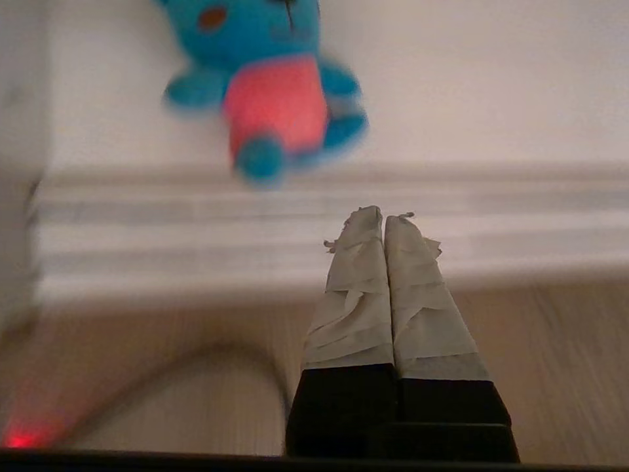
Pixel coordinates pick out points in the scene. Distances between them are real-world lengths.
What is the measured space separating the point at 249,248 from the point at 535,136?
12.00 inches

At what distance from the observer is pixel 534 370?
0.496 metres

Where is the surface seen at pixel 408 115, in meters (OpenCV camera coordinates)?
(0.088, -0.113, 0.397)

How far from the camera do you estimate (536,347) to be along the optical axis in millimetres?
497

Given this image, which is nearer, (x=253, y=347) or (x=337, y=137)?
(x=337, y=137)

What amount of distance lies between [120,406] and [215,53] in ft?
1.101

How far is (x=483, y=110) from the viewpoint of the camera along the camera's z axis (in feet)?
1.346

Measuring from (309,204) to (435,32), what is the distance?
20.6 cm

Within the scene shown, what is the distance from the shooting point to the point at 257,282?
0.383 metres

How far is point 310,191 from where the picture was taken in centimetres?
38.5

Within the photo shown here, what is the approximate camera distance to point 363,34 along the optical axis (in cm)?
39.1

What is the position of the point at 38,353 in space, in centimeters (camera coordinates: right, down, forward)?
(-25.8, 11.0, 40.9)

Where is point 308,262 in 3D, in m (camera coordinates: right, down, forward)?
(-0.006, 0.024, 0.388)

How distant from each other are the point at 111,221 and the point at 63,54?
134 mm

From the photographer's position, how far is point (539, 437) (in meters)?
0.494

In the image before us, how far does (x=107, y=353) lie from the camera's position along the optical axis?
1.369ft

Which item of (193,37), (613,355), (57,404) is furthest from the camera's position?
(613,355)

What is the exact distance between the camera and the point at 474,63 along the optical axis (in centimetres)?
41.0

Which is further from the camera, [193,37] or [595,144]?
[595,144]

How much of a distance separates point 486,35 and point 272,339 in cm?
37.5

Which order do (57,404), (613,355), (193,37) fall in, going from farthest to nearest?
(613,355) > (57,404) > (193,37)

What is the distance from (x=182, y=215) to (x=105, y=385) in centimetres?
19.0

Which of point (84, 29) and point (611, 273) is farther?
point (611, 273)
